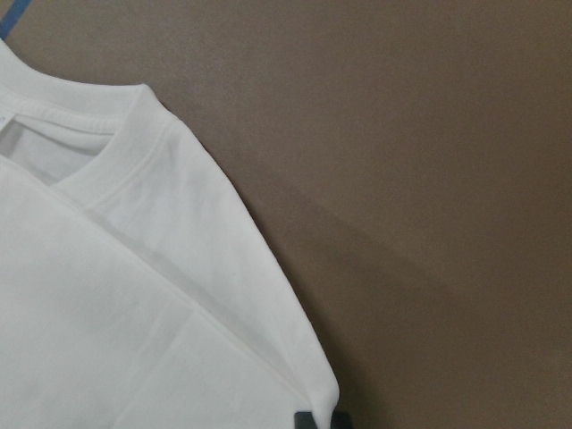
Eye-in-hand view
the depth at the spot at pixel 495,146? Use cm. Looks like 18.9 cm.
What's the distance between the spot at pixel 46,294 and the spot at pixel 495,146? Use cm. The distance is about 23.1 cm.
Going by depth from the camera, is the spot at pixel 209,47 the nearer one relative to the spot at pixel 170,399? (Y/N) N
